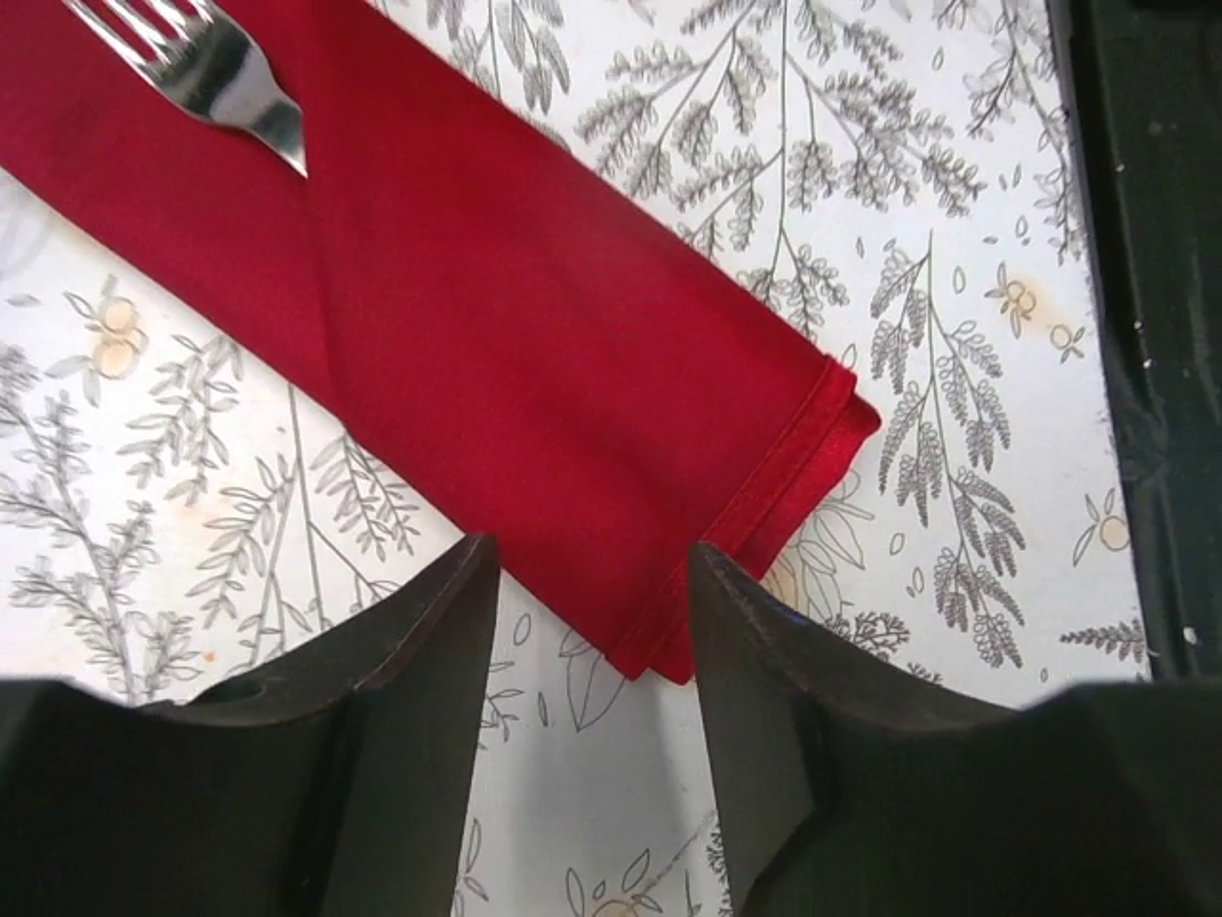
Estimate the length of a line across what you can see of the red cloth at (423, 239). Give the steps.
Real size: about 7.9 cm
Edge pixels: (306, 390), (517, 120)
Apparent size = sqrt((517 - 306)^2 + (390 - 120)^2) = 343 px
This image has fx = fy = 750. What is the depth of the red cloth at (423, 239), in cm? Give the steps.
Distance = focal length * real size / apparent size = 750 * 7.9 / 343 = 17.3 cm
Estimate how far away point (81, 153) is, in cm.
17.0
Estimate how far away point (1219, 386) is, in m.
0.195
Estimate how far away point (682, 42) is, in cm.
19.3
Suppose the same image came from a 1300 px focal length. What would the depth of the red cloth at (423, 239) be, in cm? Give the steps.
Distance = focal length * real size / apparent size = 1300 * 7.9 / 343 = 29.9 cm
